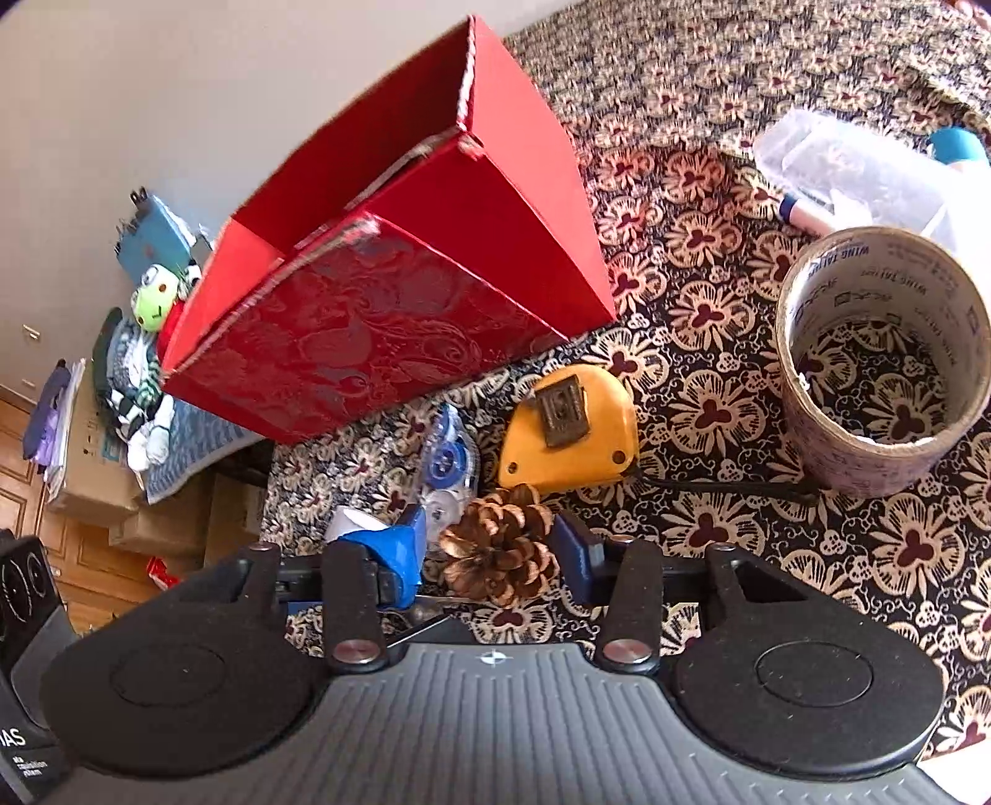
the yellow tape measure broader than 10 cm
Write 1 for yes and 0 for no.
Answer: 0
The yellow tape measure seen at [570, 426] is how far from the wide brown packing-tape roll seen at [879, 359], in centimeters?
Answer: 14.1 cm
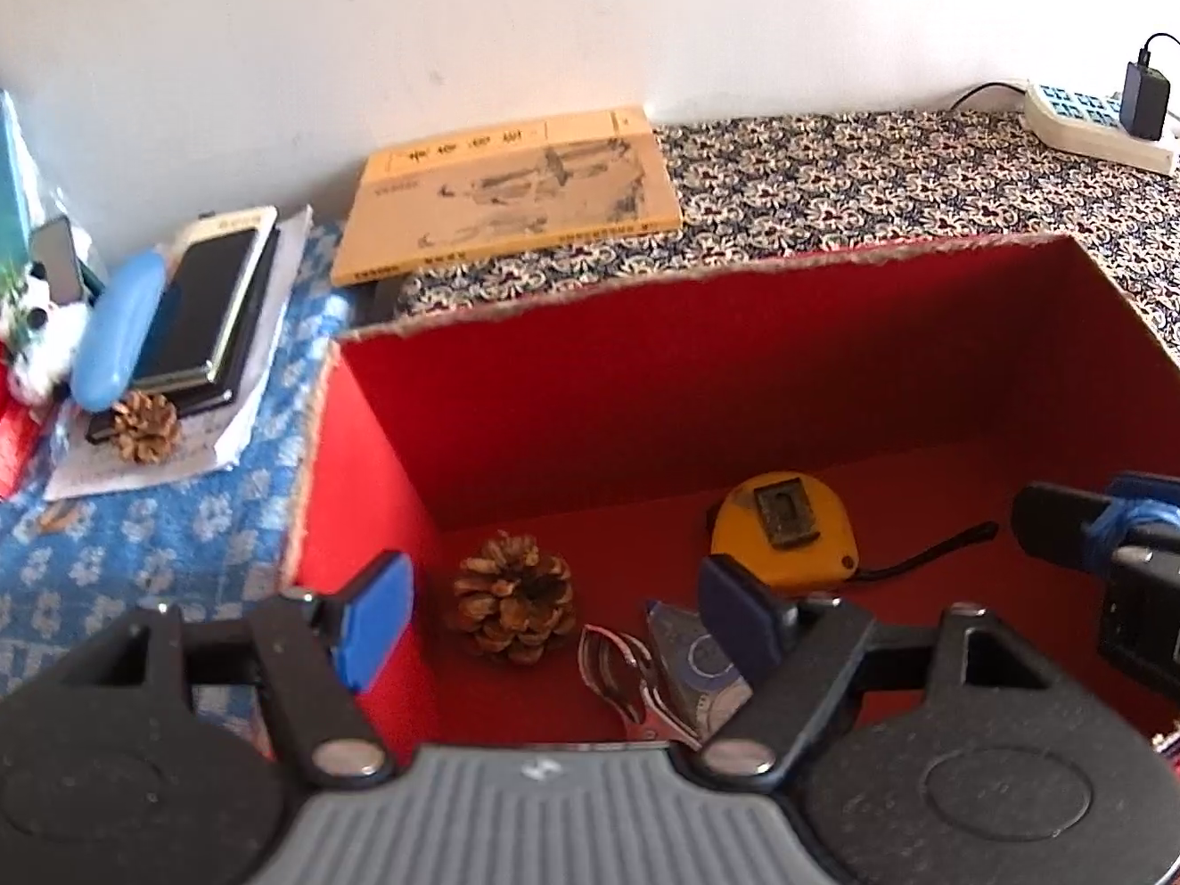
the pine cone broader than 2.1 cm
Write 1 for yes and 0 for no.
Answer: 1
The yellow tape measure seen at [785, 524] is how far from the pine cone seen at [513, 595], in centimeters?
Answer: 11.1 cm
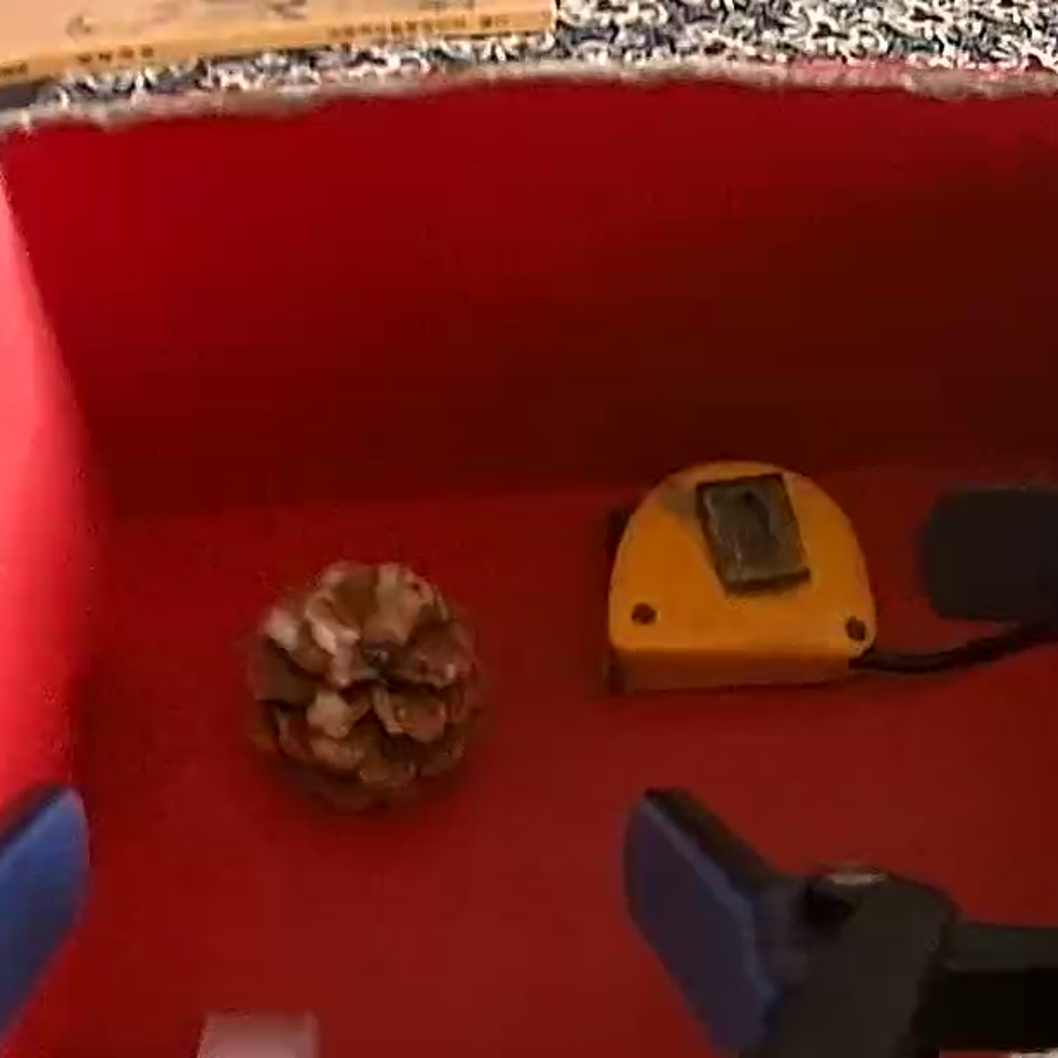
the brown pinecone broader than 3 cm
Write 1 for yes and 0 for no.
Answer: 1
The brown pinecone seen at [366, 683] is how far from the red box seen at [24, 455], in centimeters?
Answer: 8.2 cm
